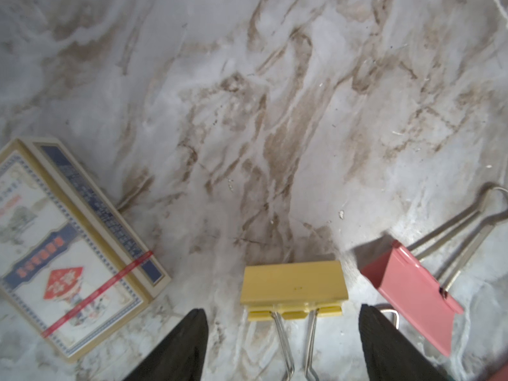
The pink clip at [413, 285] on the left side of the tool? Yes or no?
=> no
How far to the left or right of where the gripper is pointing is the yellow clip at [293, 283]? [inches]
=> right 0.2 inches
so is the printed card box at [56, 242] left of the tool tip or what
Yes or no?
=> yes
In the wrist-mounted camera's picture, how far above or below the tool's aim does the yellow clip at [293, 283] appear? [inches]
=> up 0.2 inches
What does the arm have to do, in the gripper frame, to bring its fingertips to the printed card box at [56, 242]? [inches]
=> left 4.0 inches, up 1.0 inches and forward 0.6 inches
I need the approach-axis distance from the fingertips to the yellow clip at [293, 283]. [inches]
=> 0.5 inches
